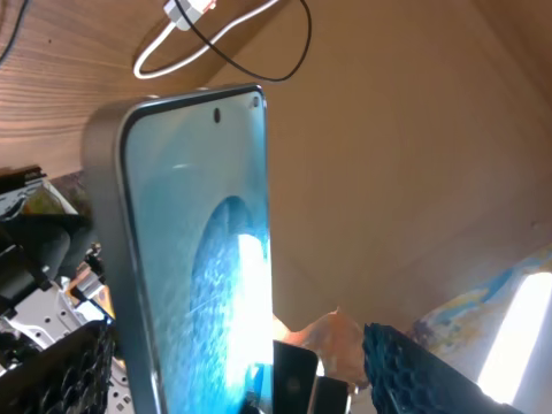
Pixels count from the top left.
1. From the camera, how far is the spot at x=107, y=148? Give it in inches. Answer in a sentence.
The distance between the camera and the spot at x=107, y=148 comes out to 2.2 inches.
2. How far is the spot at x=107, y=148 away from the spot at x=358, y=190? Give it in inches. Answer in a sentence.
The direct distance between the spot at x=107, y=148 and the spot at x=358, y=190 works out to 34.2 inches.
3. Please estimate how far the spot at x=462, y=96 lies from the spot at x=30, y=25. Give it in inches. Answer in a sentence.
The distance separating the spot at x=462, y=96 and the spot at x=30, y=25 is roughly 30.9 inches.
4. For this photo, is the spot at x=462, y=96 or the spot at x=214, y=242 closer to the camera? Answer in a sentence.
Comparing the spot at x=462, y=96 with the spot at x=214, y=242, the nearer to the camera is the spot at x=214, y=242.
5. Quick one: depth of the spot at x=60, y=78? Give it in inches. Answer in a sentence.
Along the camera's viewing axis, the spot at x=60, y=78 is 15.8 inches out.
